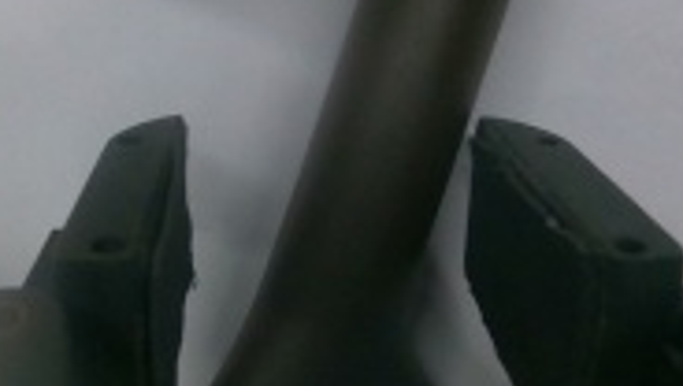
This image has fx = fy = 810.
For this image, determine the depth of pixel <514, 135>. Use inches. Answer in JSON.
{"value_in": 3.6}
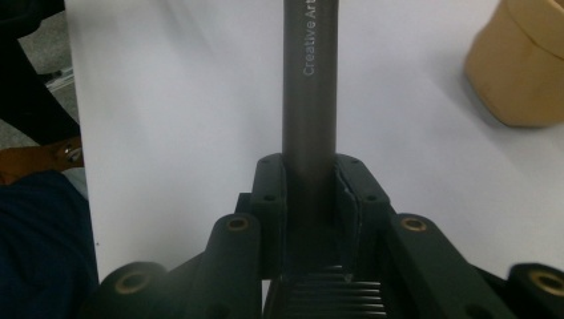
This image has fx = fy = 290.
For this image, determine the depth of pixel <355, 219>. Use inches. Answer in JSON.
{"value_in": 2.8}
